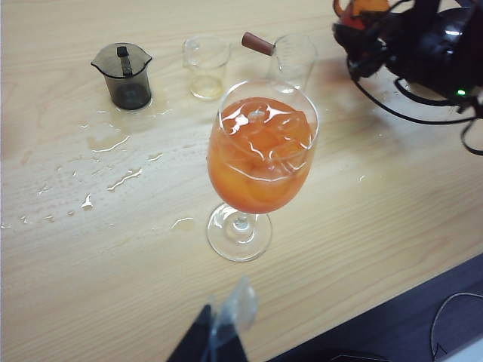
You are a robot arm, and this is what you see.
### Follow the gripper's pointing line: does it get within 3.6 centimeters of the goblet located at column 260, row 151?
1. No
2. Yes
2

### In the approach direction, what's the distance between the fingertips and the goblet located at column 260, row 151?
1. 14.0 centimeters
2. 8.8 centimeters
1

